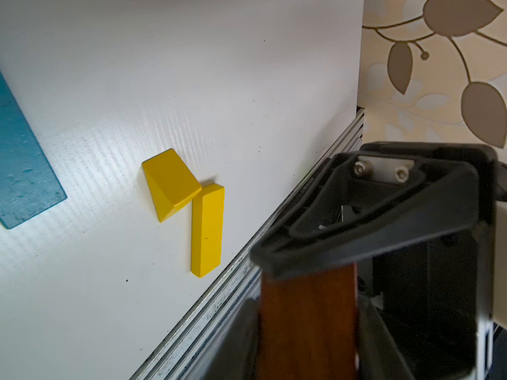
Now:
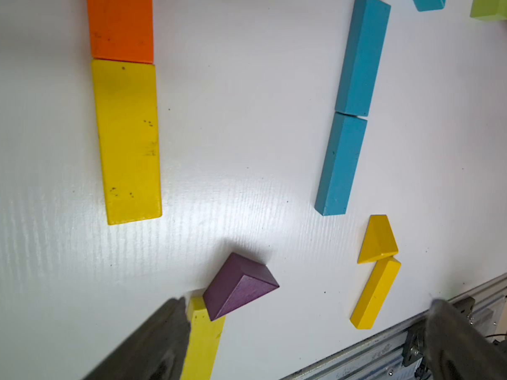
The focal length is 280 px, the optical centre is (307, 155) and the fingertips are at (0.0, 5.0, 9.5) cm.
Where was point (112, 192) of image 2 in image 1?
out of view
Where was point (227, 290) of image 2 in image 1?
out of view
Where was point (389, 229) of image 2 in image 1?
[181, 164]
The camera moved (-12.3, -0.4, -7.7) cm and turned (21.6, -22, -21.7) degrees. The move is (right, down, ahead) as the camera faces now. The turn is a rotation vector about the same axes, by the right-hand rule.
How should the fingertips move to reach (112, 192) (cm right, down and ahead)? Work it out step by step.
Match in image 1: out of view, so can't triangulate
Depth by eye ≈ 16.4 cm
Right of the camera ≈ -11.5 cm
Down from the camera ≈ 2.0 cm
From the fingertips = (right, down, depth) − fingertips = (-11.5, 2.0, 16.4) − (0.0, 5.0, 9.5) = (-11.5, -3.0, 6.9) cm
Between the fingers? no
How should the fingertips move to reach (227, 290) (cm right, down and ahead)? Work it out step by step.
Match in image 1: out of view, so can't triangulate
Depth by eye ≈ 21.5 cm
Right of the camera ≈ -6.2 cm
Down from the camera ≈ 9.7 cm
From the fingertips = (right, down, depth) − fingertips = (-6.2, 9.7, 21.5) − (0.0, 5.0, 9.5) = (-6.2, 4.7, 12.0) cm
Between the fingers? no
